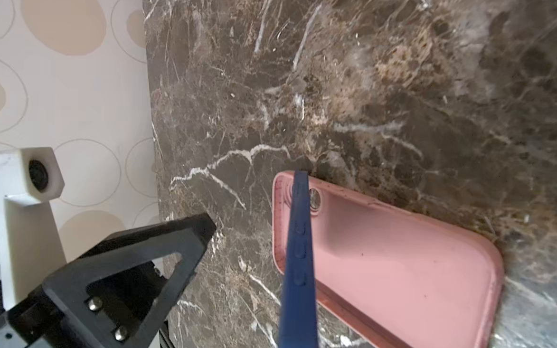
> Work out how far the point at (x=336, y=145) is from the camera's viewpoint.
19 centimeters
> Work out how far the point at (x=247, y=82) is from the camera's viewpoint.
28 centimeters
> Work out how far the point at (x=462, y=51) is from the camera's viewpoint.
13 centimeters
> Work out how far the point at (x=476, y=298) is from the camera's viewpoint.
13 centimeters
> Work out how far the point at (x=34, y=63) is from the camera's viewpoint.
50 centimeters
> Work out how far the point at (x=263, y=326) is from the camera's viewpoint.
29 centimeters
